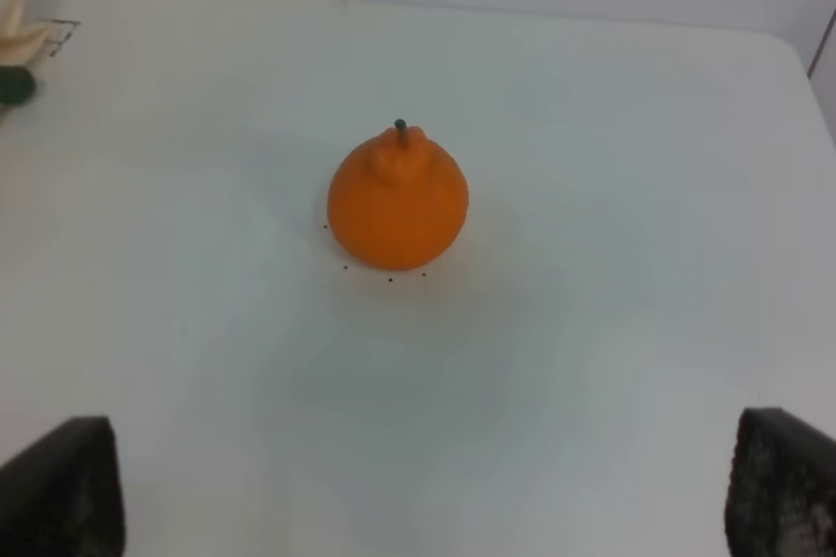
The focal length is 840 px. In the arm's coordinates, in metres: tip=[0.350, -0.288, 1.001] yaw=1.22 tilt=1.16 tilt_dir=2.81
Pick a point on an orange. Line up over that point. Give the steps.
Orange: at (397, 201)
Going straight down, the gripper lands: below the picture
Error right in the picture ~ -0.001 m
Error up in the picture ~ 0.276 m
Picture right, in the arm's axes = (cos(yaw), sin(yaw)) = (cos(1.22), sin(1.22)) = (0.344, 0.939)
Picture up, in the arm's axes = (-sin(yaw), cos(yaw)) = (-0.939, 0.344)
Move = error right * picture right + error up * picture up = -0.001 * (0.344, 0.939) + 0.276 * (-0.939, 0.344) = (-0.260, 0.094) m
Goal = tip + move = (0.350, -0.288) + (-0.260, 0.094) = (0.090, -0.194) m
Length of the move = sqrt((-0.260)**2 + 0.094**2) = 0.276 m
Already lined up (within 0.02 m)? 0.276 >= 0.02, so no
